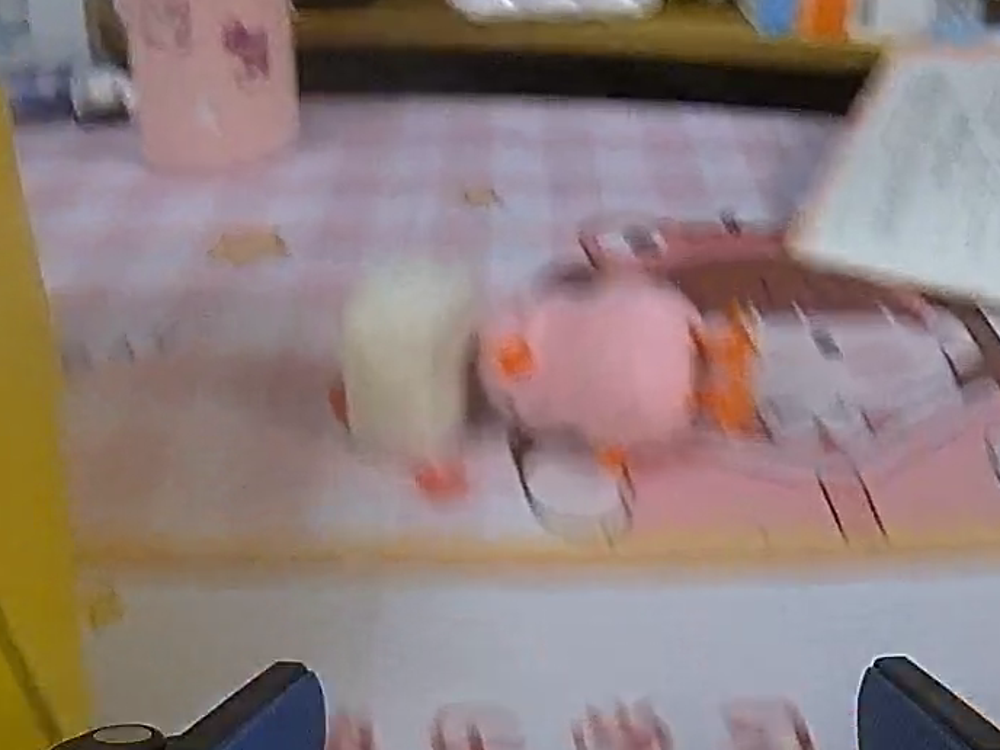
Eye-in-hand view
To set a cup at the far right of the pair in the image, next to which object should it go, the pink plush toy or the small cream block located at (406,378)?
A) the small cream block
B) the pink plush toy
B

If image x increased to the left instead, would the x of the small cream block located at (406,378) minus the x of the pink plush toy be positive or negative?
A) positive
B) negative
A

